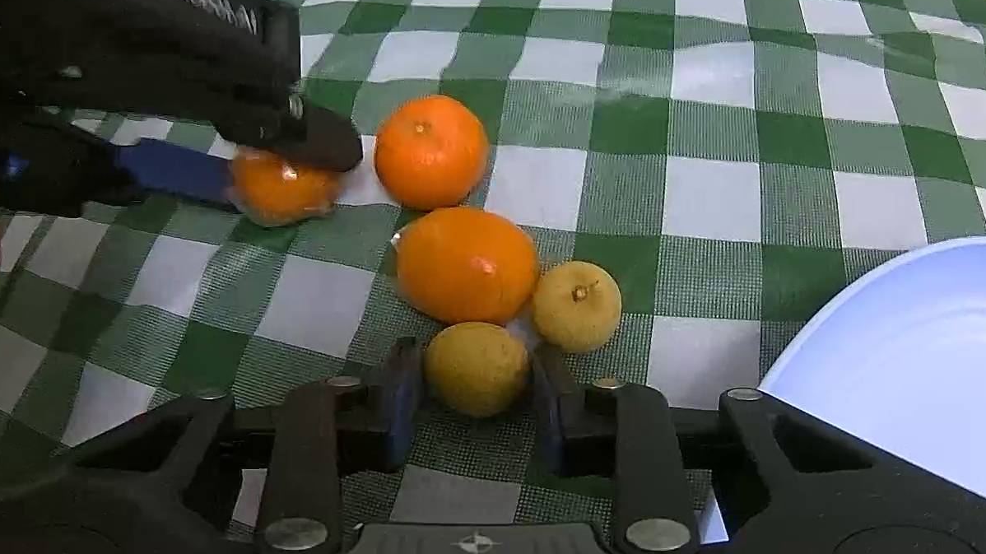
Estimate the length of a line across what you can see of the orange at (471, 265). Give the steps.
Physical span ~ 4.1 cm
Edge pixels: (396, 265), (538, 265)
Apparent span = 538 - 396 = 142 px
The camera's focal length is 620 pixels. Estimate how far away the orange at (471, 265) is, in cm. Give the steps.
Distance = focal length * physical span / apparent span = 620 * 4.1 / 142 = 17.9 cm
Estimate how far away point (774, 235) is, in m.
0.184
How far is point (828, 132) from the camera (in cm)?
20.2
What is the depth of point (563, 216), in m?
0.206
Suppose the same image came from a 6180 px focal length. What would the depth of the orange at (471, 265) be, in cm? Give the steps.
Distance = focal length * physical span / apparent span = 6180 * 4.1 / 142 = 178.4 cm
